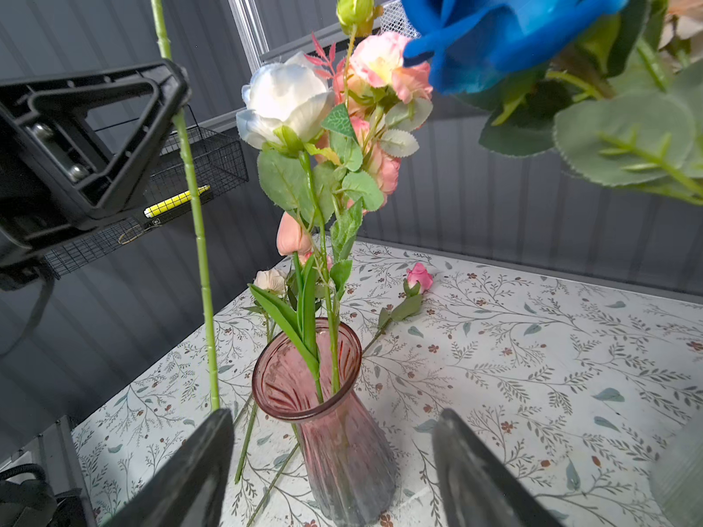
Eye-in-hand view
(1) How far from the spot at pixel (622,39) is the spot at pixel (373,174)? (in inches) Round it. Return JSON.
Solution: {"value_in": 6}
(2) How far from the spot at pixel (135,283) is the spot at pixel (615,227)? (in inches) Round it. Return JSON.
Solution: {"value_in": 36}
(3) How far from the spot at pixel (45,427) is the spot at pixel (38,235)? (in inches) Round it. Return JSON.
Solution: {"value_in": 28}
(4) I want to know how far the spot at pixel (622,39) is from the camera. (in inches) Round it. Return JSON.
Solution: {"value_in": 4}
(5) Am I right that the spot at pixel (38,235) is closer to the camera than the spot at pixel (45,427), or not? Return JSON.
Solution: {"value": true}
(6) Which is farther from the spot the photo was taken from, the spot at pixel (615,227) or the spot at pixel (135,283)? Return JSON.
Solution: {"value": "spot at pixel (135,283)"}
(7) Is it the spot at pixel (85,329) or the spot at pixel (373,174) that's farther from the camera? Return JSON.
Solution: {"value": "spot at pixel (85,329)"}
